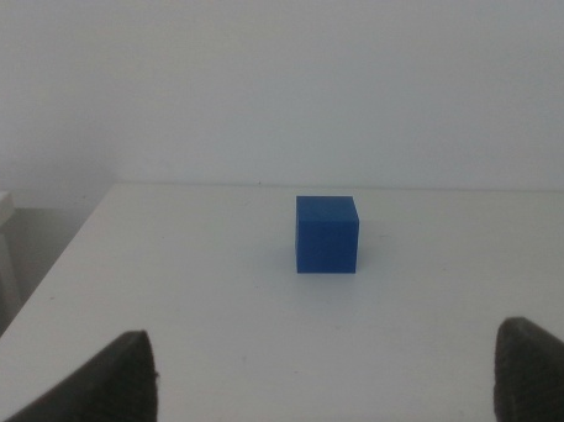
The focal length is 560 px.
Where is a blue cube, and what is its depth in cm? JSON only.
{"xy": [327, 232], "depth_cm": 47.0}
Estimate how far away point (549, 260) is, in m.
0.519
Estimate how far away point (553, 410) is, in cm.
9.5
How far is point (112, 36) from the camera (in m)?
0.575
